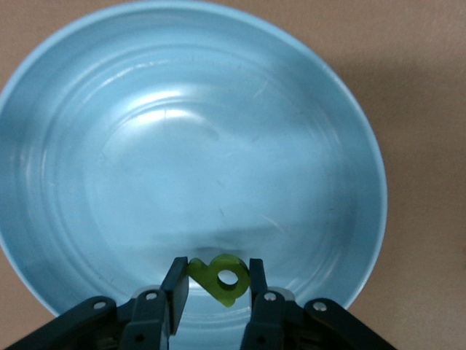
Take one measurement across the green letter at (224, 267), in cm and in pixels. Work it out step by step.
True span ≈ 2.5 cm
Endpoints: (205, 290), (235, 255)
Span in pixels = √((235 − 205)² + (290 − 255)²) = 46 px
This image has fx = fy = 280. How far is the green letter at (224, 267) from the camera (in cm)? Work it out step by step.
Depth = focal length × true span ÷ span in pixels = 280 × 2.5 ÷ 46 = 15.2 cm
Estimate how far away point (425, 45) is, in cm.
13.2
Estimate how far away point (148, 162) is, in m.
0.15
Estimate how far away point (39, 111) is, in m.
0.14
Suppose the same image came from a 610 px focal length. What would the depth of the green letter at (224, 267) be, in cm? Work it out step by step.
Depth = focal length × true span ÷ span in pixels = 610 × 2.5 ÷ 46 = 33.2 cm
